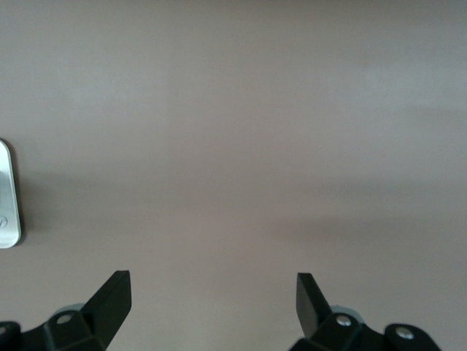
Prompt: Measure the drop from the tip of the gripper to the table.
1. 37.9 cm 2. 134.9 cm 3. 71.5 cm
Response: 1. 37.9 cm

